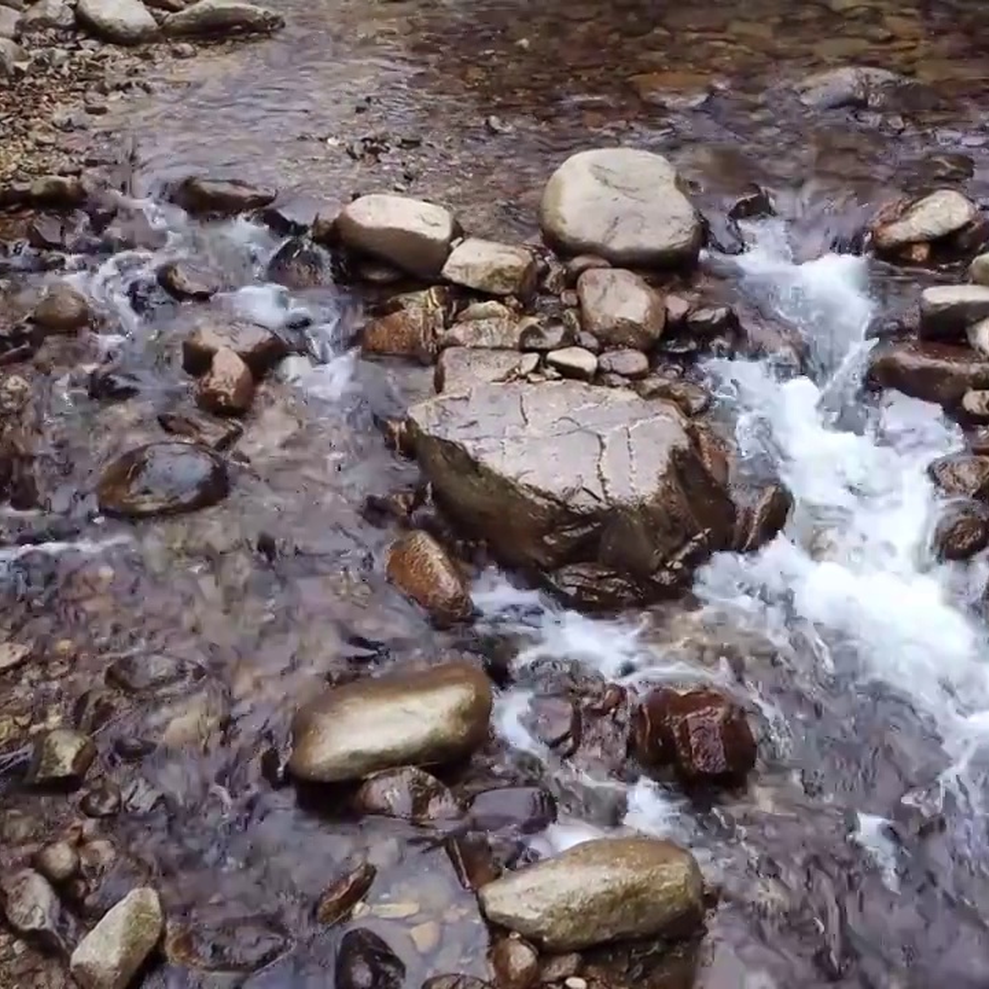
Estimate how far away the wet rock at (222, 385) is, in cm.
570.7
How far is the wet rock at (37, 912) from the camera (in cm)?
373.4
